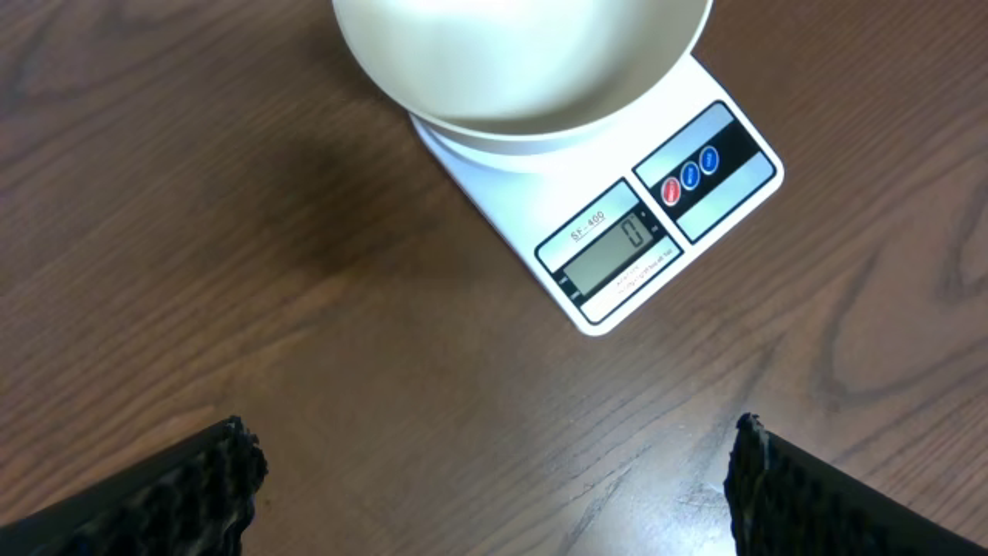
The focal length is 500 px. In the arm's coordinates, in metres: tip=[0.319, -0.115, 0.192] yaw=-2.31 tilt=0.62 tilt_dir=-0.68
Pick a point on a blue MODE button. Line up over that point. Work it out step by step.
Blue MODE button: at (707, 155)
Where the gripper would land: (512, 390)
Error right in the picture ≈ 0.112 m
Error up in the picture ≈ 0.135 m
Picture right, in the arm's axes = (cos(yaw), sin(yaw)) = (cos(-2.31), sin(-2.31)) = (-0.674, -0.739)
Picture up, in the arm's axes = (-sin(yaw), cos(yaw)) = (0.739, -0.674)
Move = error right * picture right + error up * picture up = 0.112 * (-0.674, -0.739) + 0.135 * (0.739, -0.674) = (0.024, -0.174) m
Target = tip + move = (0.319, -0.115) + (0.024, -0.174) = (0.343, -0.289) m
Length of the move = sqrt(0.024^2 + (-0.174)^2) = 0.176 m
Lined up to begin with (within 0.02 m)? 0.176 >= 0.02, so no
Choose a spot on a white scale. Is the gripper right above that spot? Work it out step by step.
White scale: at (609, 209)
Where the gripper would land: (512, 390)
Error right in the picture ≈ 0.055 m
Error up in the picture ≈ 0.103 m
Picture right, in the arm's axes = (cos(yaw), sin(yaw)) = (cos(-2.31), sin(-2.31)) = (-0.674, -0.739)
Picture up, in the arm's axes = (-sin(yaw), cos(yaw)) = (0.739, -0.674)
Move = error right * picture right + error up * picture up = 0.055 * (-0.674, -0.739) + 0.103 * (0.739, -0.674) = (0.039, -0.110) m
Target = tip + move = (0.319, -0.115) + (0.039, -0.110) = (0.358, -0.225) m
Length of the move = sqrt(0.039^2 + (-0.110)^2) = 0.117 m
Lined up (within 0.02 m)? 0.117 >= 0.02, so no
